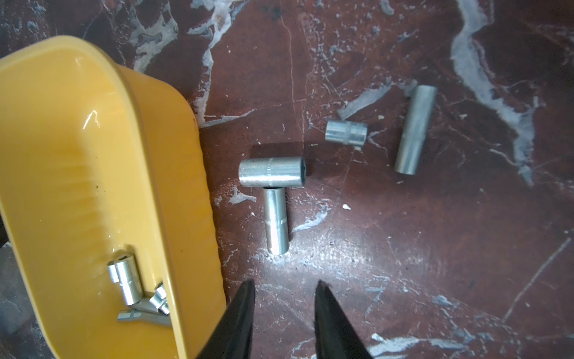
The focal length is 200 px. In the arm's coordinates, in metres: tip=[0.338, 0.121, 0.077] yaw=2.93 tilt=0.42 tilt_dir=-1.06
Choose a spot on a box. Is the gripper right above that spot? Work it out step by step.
Box: at (77, 156)
Spot straight below the gripper: (307, 232)
Error right in the picture ~ -0.238 m
Error up in the picture ~ 0.051 m
Picture right, in the arm's axes = (cos(yaw), sin(yaw)) = (cos(2.93), sin(2.93)) = (-0.978, 0.210)
Picture up, in the arm's axes = (-sin(yaw), cos(yaw)) = (-0.210, -0.978)
Move = error right * picture right + error up * picture up = -0.238 * (-0.978, 0.210) + 0.051 * (-0.210, -0.978) = (0.222, -0.100) m
Target = tip + move = (0.338, 0.121) + (0.222, -0.100) = (0.560, 0.021) m
Length of the move = sqrt(0.222**2 + (-0.100)**2) = 0.243 m
Lined up (within 0.02 m)? 0.243 >= 0.02, so no
